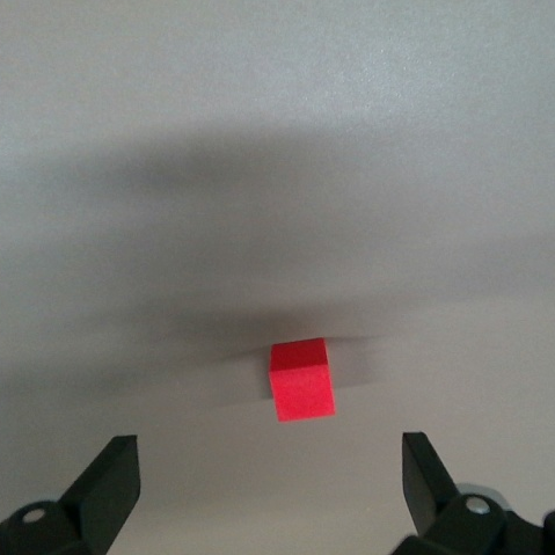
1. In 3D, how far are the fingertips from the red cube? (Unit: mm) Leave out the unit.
97
